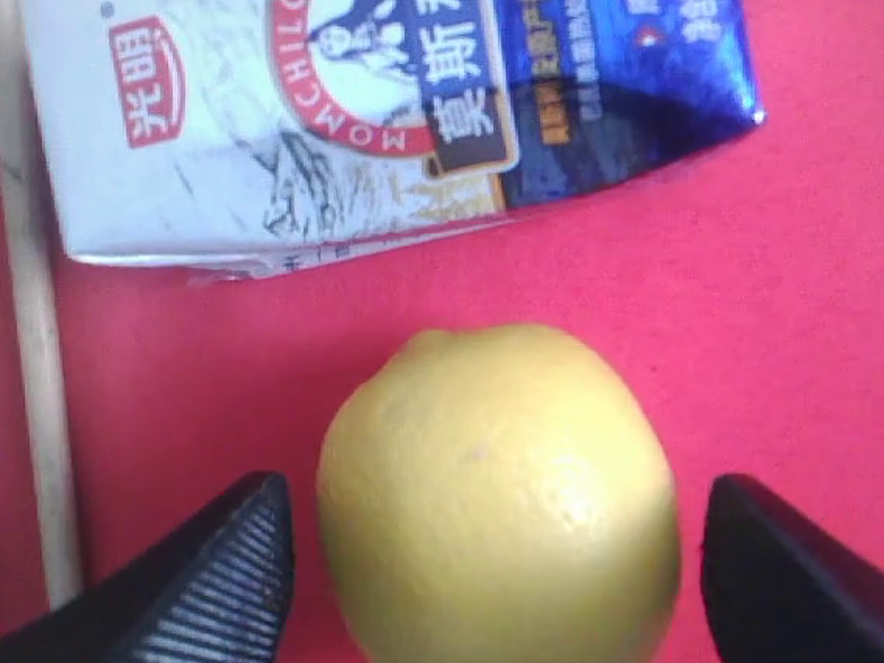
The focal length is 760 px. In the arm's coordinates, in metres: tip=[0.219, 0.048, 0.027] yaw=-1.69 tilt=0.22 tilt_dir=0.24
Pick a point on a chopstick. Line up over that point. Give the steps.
Chopstick: at (22, 173)
Going straight down, the gripper lands at: (491, 518)
Gap right in the image ≈ -0.096 m
Gap up in the image ≈ 0.052 m
Image right, in the arm's axes = (cos(yaw), sin(yaw)) = (cos(-1.69), sin(-1.69)) = (-0.119, -0.993)
Image up, in the arm's axes = (-sin(yaw), cos(yaw)) = (0.993, -0.119)
Move = gap right · image right + gap up · image up = -0.096 · (-0.119, -0.993) + 0.052 · (0.993, -0.119) = (0.063, 0.089) m
Target = tip + move = (0.219, 0.048) + (0.063, 0.089) = (0.282, 0.137) m
Length of the move = √(0.063² + 0.089²) = 0.109 m
Lined up already (within 0.02 m)? 0.109 ≥ 0.02, so no
